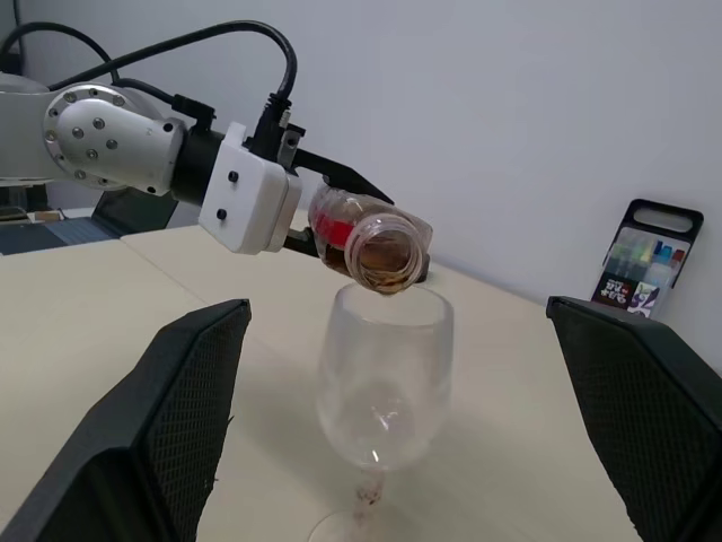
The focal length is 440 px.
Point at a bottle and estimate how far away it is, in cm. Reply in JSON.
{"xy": [369, 242], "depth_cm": 21.3}
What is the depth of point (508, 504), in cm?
31.3
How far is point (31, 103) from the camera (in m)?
0.219
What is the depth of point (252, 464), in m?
0.320
